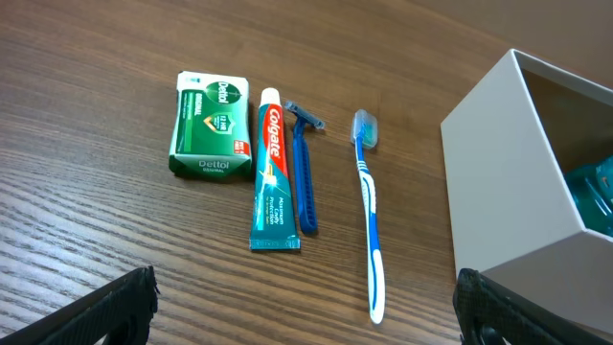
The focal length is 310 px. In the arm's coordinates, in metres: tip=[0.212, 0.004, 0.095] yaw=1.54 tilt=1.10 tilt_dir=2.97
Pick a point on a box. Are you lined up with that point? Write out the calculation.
Box: pixel (527, 129)
Going straight down, the gripper lands at: (253, 335)
Offset right in the picture ~ 0.164 m
Offset up in the picture ~ 0.125 m
Picture right, in the arm's axes = (cos(yaw), sin(yaw)) = (cos(1.54), sin(1.54)) = (0.031, 1.000)
Picture up, in the arm's axes = (-sin(yaw), cos(yaw)) = (-1.000, 0.031)
Move = offset right * picture right + offset up * picture up = 0.164 * (0.031, 1.000) + 0.125 * (-1.000, 0.031) = (-0.120, 0.168) m
Goal = tip + move = (0.212, 0.004) + (-0.120, 0.168) = (0.092, 0.172) m
Distance to move = sqrt((-0.120)**2 + 0.168**2) = 0.206 m
Lined up (within 0.02 m)? 0.206 >= 0.02, so no
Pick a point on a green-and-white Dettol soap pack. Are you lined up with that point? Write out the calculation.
Green-and-white Dettol soap pack: pixel (209, 153)
Going straight down, the gripper lands at: (253, 335)
Offset right in the picture ~ -0.046 m
Offset up in the picture ~ 0.106 m
Picture right, in the arm's axes = (cos(yaw), sin(yaw)) = (cos(1.54), sin(1.54)) = (0.031, 1.000)
Picture up, in the arm's axes = (-sin(yaw), cos(yaw)) = (-1.000, 0.031)
Move = offset right * picture right + offset up * picture up = -0.046 * (0.031, 1.000) + 0.106 * (-1.000, 0.031) = (-0.107, -0.043) m
Goal = tip + move = (0.212, 0.004) + (-0.107, -0.043) = (0.105, -0.039) m
Distance to move = sqrt((-0.107)**2 + (-0.043)**2) = 0.115 m
Lined up (within 0.02 m)? 0.115 >= 0.02, so no
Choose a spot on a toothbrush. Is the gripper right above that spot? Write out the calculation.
Toothbrush: pixel (365, 121)
Going straight down, the gripper lands at: (253, 335)
Offset right in the picture ~ 0.084 m
Offset up in the picture ~ 0.187 m
Picture right, in the arm's axes = (cos(yaw), sin(yaw)) = (cos(1.54), sin(1.54)) = (0.031, 1.000)
Picture up, in the arm's axes = (-sin(yaw), cos(yaw)) = (-1.000, 0.031)
Move = offset right * picture right + offset up * picture up = 0.084 * (0.031, 1.000) + 0.187 * (-1.000, 0.031) = (-0.184, 0.090) m
Goal = tip + move = (0.212, 0.004) + (-0.184, 0.090) = (0.028, 0.094) m
Distance to move = sqrt((-0.184)**2 + 0.090**2) = 0.205 m
Lined up (within 0.02 m)? 0.205 >= 0.02, so no
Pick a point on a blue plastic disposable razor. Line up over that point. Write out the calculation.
Blue plastic disposable razor: pixel (307, 216)
Going straight down, the gripper lands at: (253, 335)
Offset right in the picture ~ 0.031 m
Offset up in the picture ~ 0.080 m
Picture right, in the arm's axes = (cos(yaw), sin(yaw)) = (cos(1.54), sin(1.54)) = (0.031, 1.000)
Picture up, in the arm's axes = (-sin(yaw), cos(yaw)) = (-1.000, 0.031)
Move = offset right * picture right + offset up * picture up = 0.031 * (0.031, 1.000) + 0.080 * (-1.000, 0.031) = (-0.079, 0.033) m
Goal = tip + move = (0.212, 0.004) + (-0.079, 0.033) = (0.133, 0.037) m
Distance to move = sqrt((-0.079)**2 + 0.033**2) = 0.086 m
Already lined up (within 0.02 m)? 0.086 >= 0.02, so no
